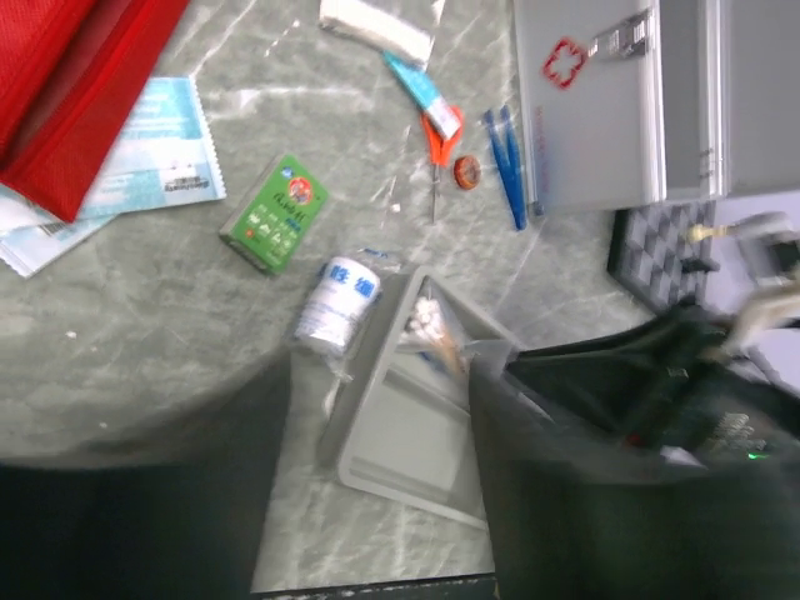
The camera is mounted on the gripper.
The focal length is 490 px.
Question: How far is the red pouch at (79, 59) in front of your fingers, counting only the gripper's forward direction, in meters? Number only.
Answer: 0.11

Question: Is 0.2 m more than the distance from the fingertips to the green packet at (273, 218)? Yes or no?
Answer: yes

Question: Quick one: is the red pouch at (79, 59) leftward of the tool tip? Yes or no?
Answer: yes

